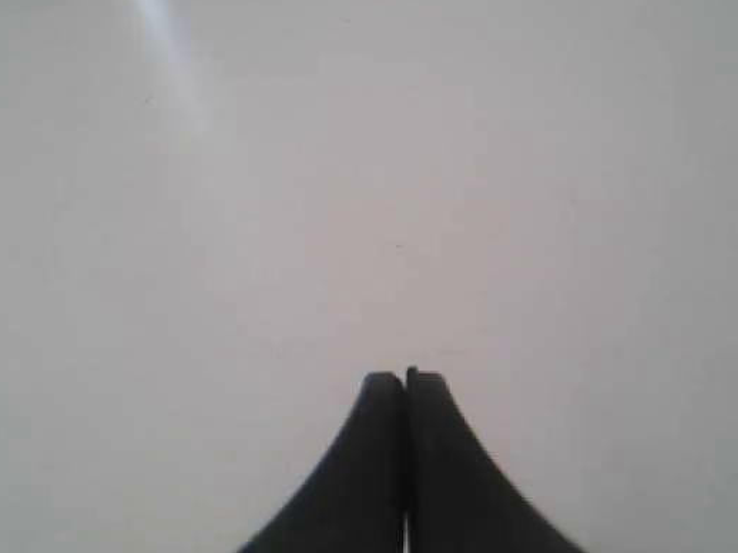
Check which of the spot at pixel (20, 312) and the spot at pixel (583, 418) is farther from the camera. The spot at pixel (20, 312).
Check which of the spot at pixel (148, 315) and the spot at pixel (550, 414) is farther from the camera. The spot at pixel (148, 315).
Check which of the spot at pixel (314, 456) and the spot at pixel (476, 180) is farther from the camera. The spot at pixel (476, 180).
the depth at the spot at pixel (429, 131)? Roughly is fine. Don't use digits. Forty centimetres.
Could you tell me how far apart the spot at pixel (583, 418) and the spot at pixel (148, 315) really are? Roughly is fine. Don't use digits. Twenty centimetres.
